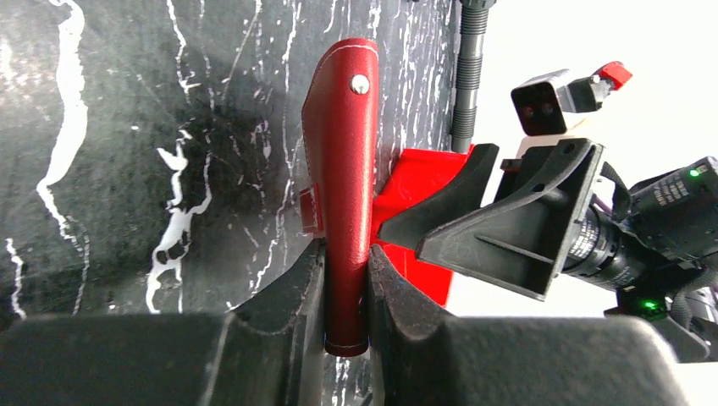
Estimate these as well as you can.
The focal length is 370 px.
### which is deeper the spot at pixel (439, 222) or the spot at pixel (414, 82)
The spot at pixel (414, 82)

### What is the range offset of the spot at pixel (269, 175) behind the spot at pixel (147, 309)?
2.3 inches

### Tell me whether the spot at pixel (611, 46) is closer to the camera than the spot at pixel (669, 332).
No

